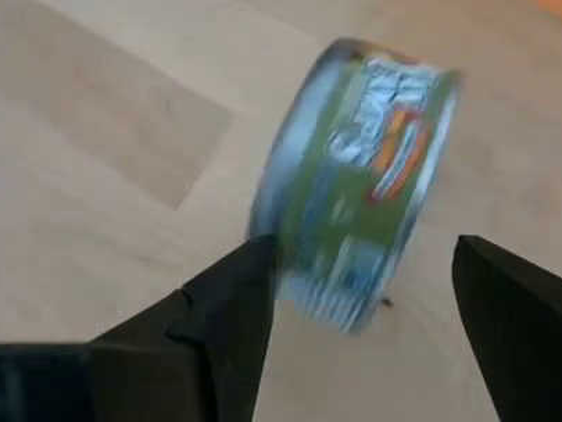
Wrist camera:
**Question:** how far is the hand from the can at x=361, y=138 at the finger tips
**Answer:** Approx. 2.8 cm

